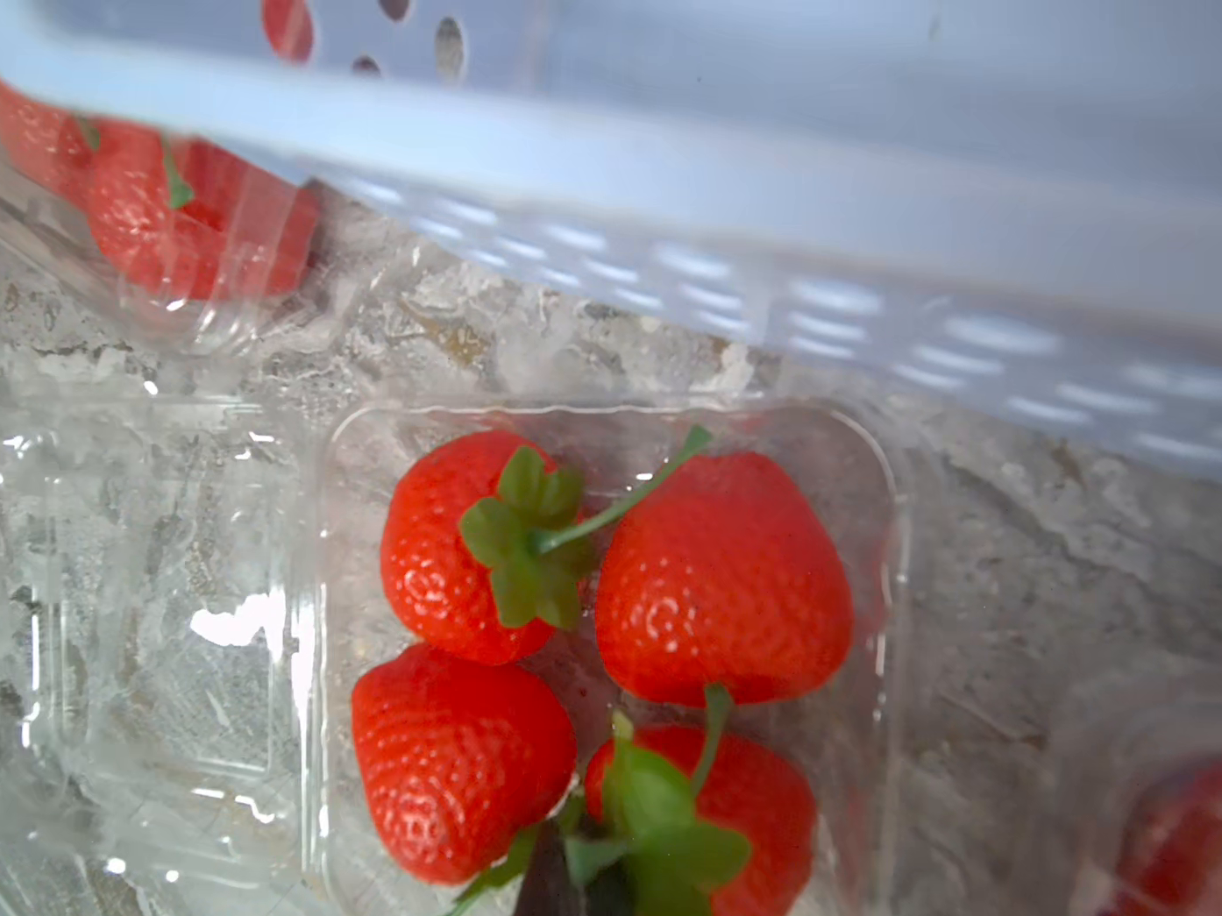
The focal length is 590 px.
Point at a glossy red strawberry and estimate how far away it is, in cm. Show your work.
Pixel: (462, 732)
Edges: (395, 659), (514, 837)
Span in the image = √((514 - 395)² + (837 - 659)²) = 214 px
Physical span ≈ 3.9 cm
Distance = focal length × physical span / span in the image = 590 × 3.9 / 214 = 10.8 cm
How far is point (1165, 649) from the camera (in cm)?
9.3
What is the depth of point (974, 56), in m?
0.10
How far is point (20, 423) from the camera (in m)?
0.20
